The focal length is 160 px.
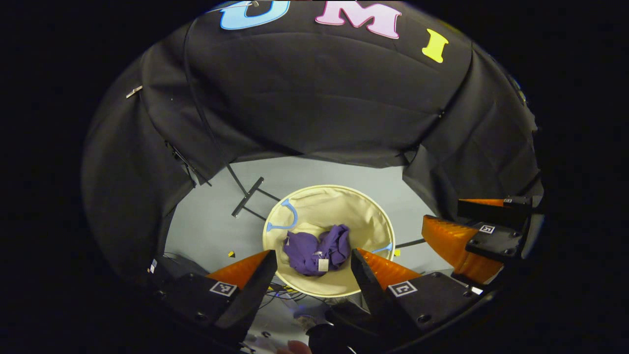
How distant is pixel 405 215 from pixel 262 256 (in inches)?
42.89

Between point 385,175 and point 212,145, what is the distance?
1199mm

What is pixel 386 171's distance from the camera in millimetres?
1101

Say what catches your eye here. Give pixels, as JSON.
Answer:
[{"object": "purple clothes", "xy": [314, 248]}, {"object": "laundry hamper", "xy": [328, 293]}]

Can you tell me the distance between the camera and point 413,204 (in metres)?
0.998

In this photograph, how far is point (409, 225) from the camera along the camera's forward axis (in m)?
0.917

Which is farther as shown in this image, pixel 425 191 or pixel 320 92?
pixel 425 191

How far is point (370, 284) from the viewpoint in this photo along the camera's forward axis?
0.276ft

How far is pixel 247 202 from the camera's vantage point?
0.863m

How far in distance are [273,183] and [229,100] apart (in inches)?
24.06

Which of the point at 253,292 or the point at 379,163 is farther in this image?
the point at 379,163

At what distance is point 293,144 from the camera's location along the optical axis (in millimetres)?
846

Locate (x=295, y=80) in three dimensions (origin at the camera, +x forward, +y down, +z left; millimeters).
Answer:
(518, -459, 78)

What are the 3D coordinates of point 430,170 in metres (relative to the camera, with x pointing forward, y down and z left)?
(0.872, -0.073, -0.803)

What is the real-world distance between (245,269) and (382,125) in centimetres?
85.3

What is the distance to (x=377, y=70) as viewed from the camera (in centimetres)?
43.9

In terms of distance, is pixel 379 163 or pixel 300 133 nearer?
pixel 300 133

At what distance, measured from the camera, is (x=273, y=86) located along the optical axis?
0.538 metres
